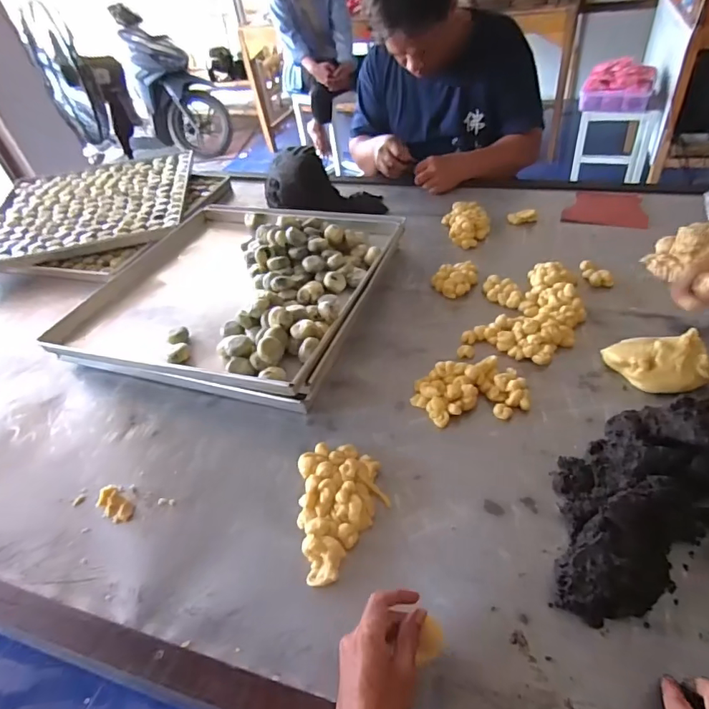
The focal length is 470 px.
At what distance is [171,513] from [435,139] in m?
1.192

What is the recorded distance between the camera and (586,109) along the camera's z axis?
2096 millimetres

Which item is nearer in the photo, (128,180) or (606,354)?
(606,354)

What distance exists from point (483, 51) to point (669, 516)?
1.190m

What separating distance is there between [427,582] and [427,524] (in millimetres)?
68

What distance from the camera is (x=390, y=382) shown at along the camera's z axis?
75.8cm

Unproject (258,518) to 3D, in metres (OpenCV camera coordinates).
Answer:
(-0.123, 0.214, 0.609)

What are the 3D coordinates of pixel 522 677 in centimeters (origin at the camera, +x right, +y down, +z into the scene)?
(16.3, 31.3, 43.5)

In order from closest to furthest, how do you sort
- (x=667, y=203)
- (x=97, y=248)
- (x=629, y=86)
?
(x=667, y=203), (x=97, y=248), (x=629, y=86)

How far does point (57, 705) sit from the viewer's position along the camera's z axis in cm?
118.8

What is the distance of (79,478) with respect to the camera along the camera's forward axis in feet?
2.279

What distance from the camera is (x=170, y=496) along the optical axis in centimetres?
65.1

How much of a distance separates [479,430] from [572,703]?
327mm

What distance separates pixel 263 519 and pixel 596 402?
0.493 metres

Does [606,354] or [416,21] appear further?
[416,21]

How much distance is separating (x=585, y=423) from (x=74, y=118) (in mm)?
2133

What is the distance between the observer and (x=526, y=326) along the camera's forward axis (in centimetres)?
76.2

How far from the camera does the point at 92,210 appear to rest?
129.4cm

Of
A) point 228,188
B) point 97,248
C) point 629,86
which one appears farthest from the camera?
point 629,86

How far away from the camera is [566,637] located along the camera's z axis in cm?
45.2

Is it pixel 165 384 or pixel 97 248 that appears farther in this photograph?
pixel 97 248

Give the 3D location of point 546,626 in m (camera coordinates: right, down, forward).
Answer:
(0.197, 0.280, 0.463)

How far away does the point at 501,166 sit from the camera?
1.302 m
